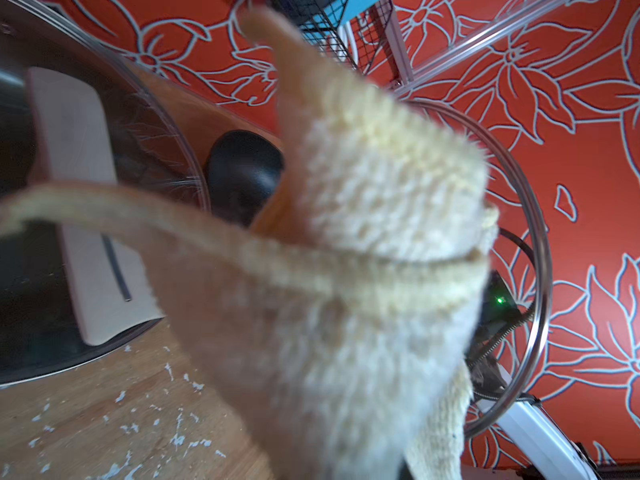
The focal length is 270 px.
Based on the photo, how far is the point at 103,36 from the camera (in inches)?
16.94

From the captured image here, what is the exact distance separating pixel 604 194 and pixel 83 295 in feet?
2.852

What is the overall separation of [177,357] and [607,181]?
34.63 inches

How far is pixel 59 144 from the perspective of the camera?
0.199 metres

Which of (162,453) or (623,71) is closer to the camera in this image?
(162,453)

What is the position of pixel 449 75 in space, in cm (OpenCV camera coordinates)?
(35.3, -41.8, 68.1)

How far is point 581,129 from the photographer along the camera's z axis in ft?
1.800

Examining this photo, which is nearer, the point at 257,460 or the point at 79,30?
the point at 79,30

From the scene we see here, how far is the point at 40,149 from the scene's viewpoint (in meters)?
0.196

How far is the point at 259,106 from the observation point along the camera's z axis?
0.686m

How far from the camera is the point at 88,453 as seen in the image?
0.924 feet

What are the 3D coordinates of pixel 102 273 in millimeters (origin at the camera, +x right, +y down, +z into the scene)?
(-149, 21, 204)

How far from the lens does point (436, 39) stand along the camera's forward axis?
0.616 meters

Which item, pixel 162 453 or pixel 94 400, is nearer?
pixel 94 400

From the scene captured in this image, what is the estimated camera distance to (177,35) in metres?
0.461

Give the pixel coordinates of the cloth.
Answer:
(353, 291)

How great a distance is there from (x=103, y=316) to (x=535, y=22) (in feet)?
3.076

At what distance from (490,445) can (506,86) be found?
2.842 ft
